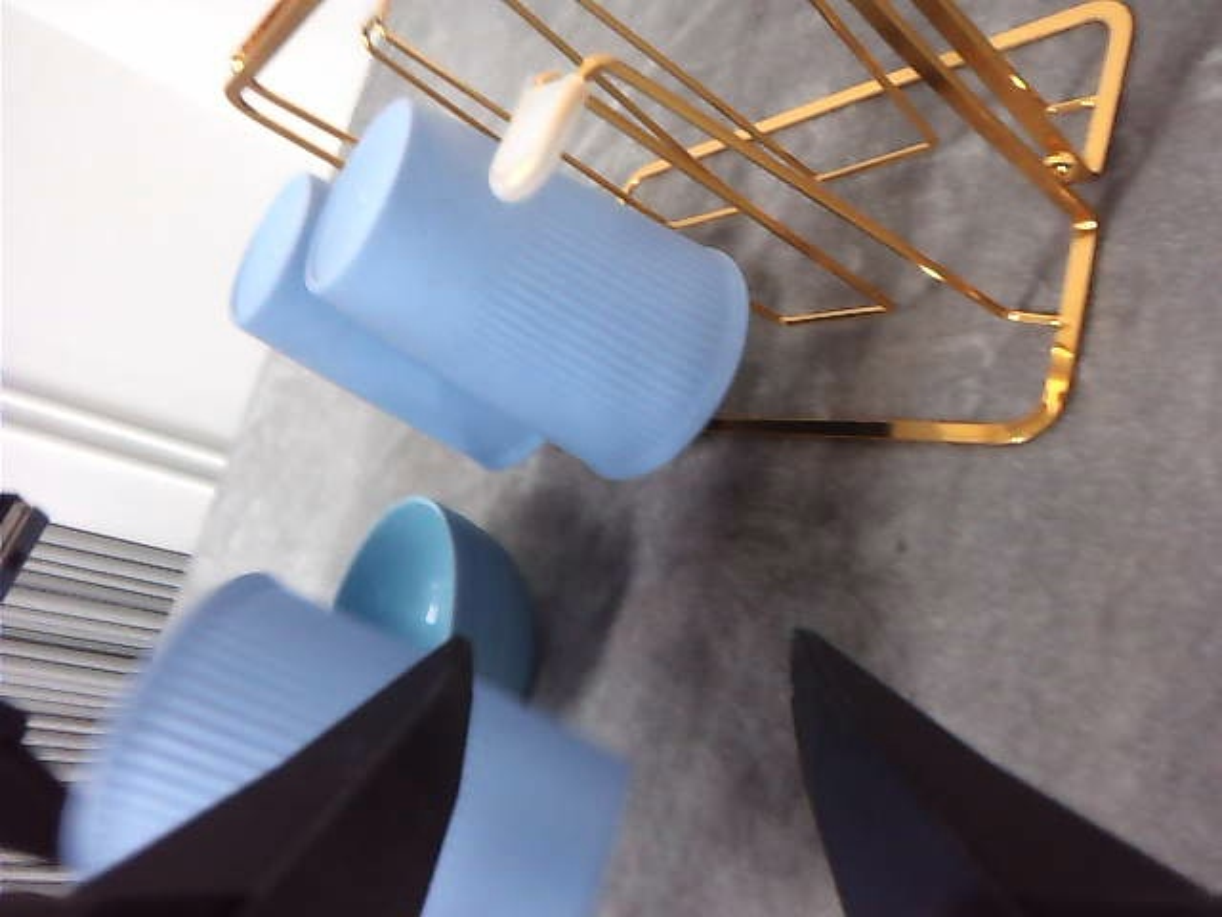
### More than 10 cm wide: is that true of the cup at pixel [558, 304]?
No

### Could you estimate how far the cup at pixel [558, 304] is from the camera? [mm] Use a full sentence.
The range from the camera to the cup at pixel [558, 304] is 226 mm.

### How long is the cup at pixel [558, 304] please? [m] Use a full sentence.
Tip to tip, the cup at pixel [558, 304] measures about 0.123 m.

